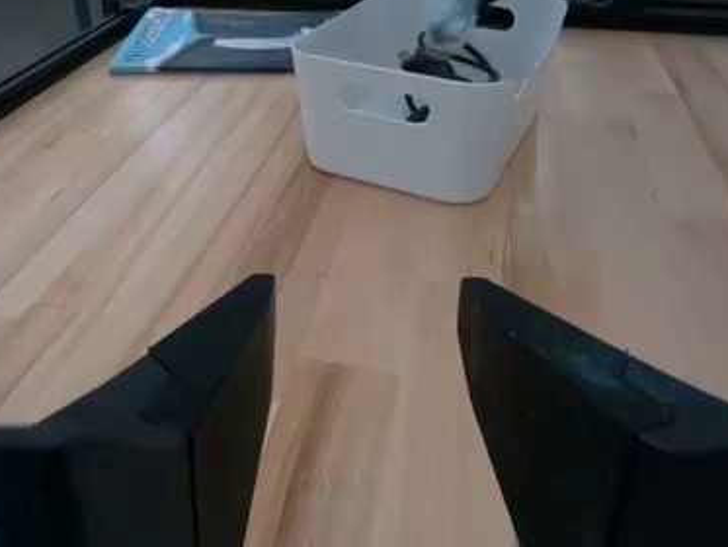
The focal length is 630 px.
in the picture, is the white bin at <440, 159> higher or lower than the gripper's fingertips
higher

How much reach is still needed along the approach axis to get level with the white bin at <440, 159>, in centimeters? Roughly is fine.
26

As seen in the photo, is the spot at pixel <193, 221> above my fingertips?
yes

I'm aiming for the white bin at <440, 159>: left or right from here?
right

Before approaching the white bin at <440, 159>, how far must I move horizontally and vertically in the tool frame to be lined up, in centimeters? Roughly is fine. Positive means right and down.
[6, 5]

